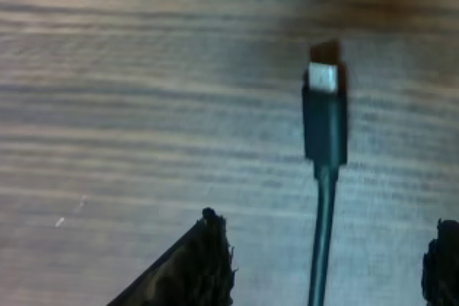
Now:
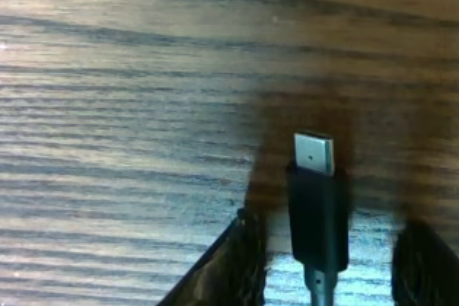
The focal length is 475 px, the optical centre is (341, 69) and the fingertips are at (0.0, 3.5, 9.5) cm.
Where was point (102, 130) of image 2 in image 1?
[166, 61]
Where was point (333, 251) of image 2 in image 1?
[339, 152]
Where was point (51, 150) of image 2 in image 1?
[126, 76]
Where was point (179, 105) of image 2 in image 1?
[227, 42]
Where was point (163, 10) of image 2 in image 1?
out of view
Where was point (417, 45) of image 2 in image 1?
out of view
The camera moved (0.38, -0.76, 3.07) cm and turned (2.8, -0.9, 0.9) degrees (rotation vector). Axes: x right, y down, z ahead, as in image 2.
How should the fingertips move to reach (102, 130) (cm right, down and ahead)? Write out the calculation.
Match in image 1: (166, 61)
Lens distortion: small
With the camera's turn undone = (166, 61) rotated by (-2.8, 0.9, -0.9) degrees = (174, 87)
Parallax in x = 174 - 102 = 72 px
Pixels from centre = 174 - 341 = -167 px
Depth = (focal length * move right - pixels from centre * move ahead) / parallax = (475 * 0.38 - (-167) * 3.07) / 72 = (180.5 - (-512.69)) / 72 = 693.19 / 72 = 9.6 cm
Right of the camera = (x - centre x) * depth / focal length = (102 - 341) * 9.6 / 475 = -4.8 cm
Down from the camera = (y - centre y) * depth / focal length = (130 - 69) * 9.6 / 475 = 1.2 cm
From the fingertips = (right, down, depth) - fingertips = (-4.8, 1.2, 9.6) - (0.0, 3.5, 9.5) = (-4.8, -2.3, 0.1) cm
Would closing now pinch that exact spot? no
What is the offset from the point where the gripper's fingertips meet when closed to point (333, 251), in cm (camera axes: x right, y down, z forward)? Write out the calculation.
Match in image 1: (339, 152)
Lens distortion: small
With the camera's turn undone = (339, 152) rotated by (-2.8, 0.9, -0.9) degrees = (348, 176)
Parallax in y = 176 - 251 = -75 px
Pixels from centre = 176 - 69 = 107 px
Depth = (focal length * move down - pixels from centre * move ahead) / parallax = (475 * (-0.76) - 107 * 3.07) / (-75) = (-361 - 328.49) / (-75) = -689.49 / (-75) = 9.2 cm
Right of the camera = (x - centre x) * depth / focal length = (333 - 341) * 9.2 / 475 = -0.2 cm
Down from the camera = (y - centre y) * depth / focal length = (251 - 69) * 9.2 / 475 = 3.5 cm
From the fingertips = (right, down, depth) - fingertips = (-0.2, 3.5, 9.2) - (0.0, 3.5, 9.5) = (-0.2, 0.0, -0.3) cm
Would closing now pinch that exact spot? yes
